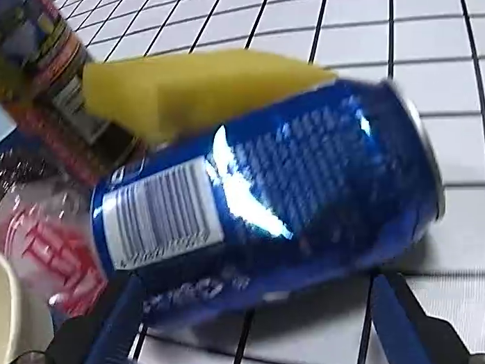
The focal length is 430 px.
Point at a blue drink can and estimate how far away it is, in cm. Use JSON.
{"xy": [321, 184], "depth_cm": 11.9}
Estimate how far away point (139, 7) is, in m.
0.39
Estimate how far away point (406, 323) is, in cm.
9.0
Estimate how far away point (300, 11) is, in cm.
27.6
